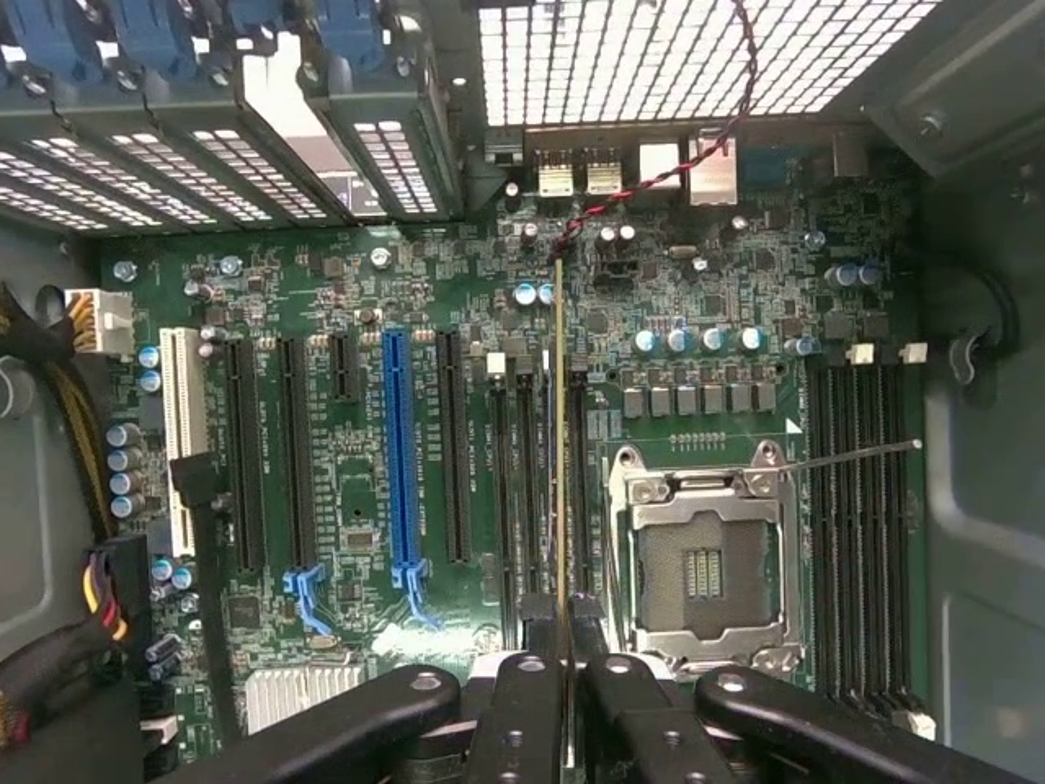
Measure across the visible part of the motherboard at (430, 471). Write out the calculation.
Physical span: about 31.6 cm
Opposite edges: (121, 497), (920, 430)
Apparent span = sqrt((920 - 121)^2 + (497 - 430)^2) = 802 px
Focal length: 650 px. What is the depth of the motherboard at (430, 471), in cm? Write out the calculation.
Distance = focal length * physical span / apparent span = 650 * 31.6 / 802 = 25.6 cm
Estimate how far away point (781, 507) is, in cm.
25.4
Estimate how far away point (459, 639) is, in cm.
25.6
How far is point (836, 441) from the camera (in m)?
0.253
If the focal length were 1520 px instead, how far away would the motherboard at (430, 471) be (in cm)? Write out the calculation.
Distance = focal length * physical span / apparent span = 1520 * 31.6 / 802 = 59.9 cm
